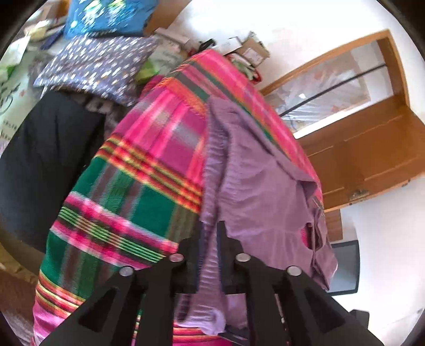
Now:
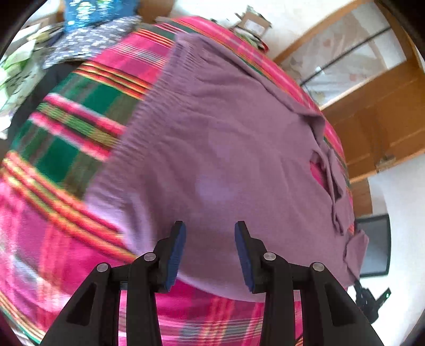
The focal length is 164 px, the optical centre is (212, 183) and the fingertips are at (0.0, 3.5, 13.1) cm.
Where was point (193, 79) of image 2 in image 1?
[237, 182]
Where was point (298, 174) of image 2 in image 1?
[294, 245]
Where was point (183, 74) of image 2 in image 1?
[228, 176]
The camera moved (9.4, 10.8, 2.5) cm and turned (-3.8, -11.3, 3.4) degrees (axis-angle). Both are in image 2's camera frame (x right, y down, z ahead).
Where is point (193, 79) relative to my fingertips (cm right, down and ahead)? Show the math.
Match in image 1: (237, 182)
Lens distortion: too large to triangulate
Estimated depth ≈ 17.1 cm
Right of the camera ≈ -2.3 cm
Down from the camera ≈ -12.6 cm
Offset = (right, down, depth) - fingertips = (-2.3, -12.6, 17.1) - (0.0, 3.5, 13.1) = (-2.3, -16.1, 4.0) cm
Between the fingers? no
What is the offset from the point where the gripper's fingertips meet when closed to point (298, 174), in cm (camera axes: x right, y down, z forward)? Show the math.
Match in image 1: (294, 245)
Lens distortion: too large to triangulate
Estimated depth ≈ 22.8 cm
Right of the camera ≈ 13.4 cm
Down from the camera ≈ -1.4 cm
Offset = (right, down, depth) - fingertips = (13.4, -1.4, 22.8) - (0.0, 3.5, 13.1) = (13.4, -4.9, 9.7) cm
Between the fingers? no
